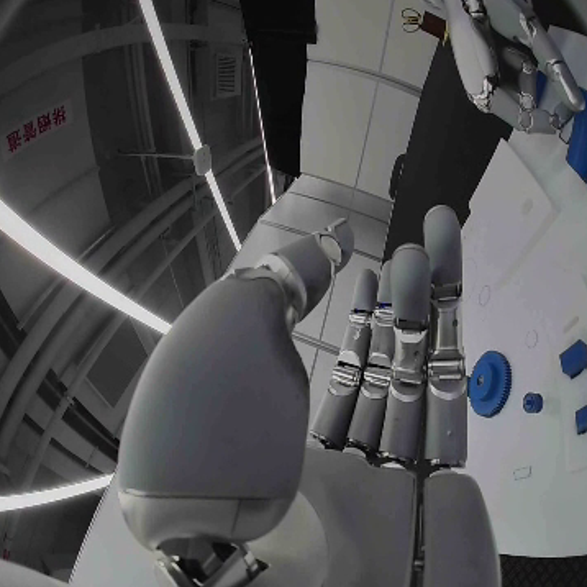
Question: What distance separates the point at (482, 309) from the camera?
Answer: 23.4 centimeters.

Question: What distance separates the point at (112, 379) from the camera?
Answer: 171.9 centimeters.

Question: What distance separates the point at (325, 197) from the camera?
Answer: 227.0 centimeters.

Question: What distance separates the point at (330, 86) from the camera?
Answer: 142.0 centimeters.

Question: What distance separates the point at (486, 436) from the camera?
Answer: 16.6 centimeters.

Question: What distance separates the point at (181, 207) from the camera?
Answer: 219.8 centimeters.

